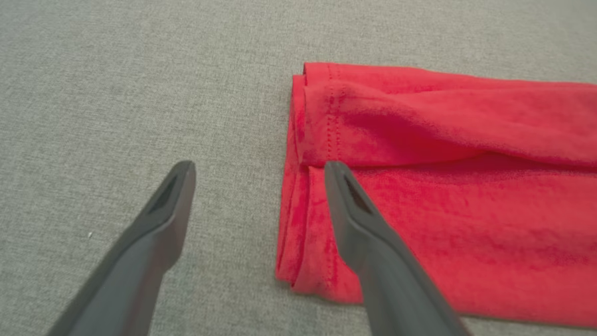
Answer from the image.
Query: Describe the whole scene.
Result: A piece of red fabric lies folded on a plain grey textile-like surface, running off the right side of the view. Two dark gripper fingers reach in from the bottom, spread apart, with the right one in front of the fabric and the left one over the bare surface.
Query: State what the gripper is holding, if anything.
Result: The gripper isn't holding anything; its fingers are apart.
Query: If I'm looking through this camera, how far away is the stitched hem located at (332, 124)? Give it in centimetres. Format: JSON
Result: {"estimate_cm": 14.5}
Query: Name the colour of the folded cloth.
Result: Bright red
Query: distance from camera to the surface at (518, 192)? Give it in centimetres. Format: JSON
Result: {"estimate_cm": 16.6}
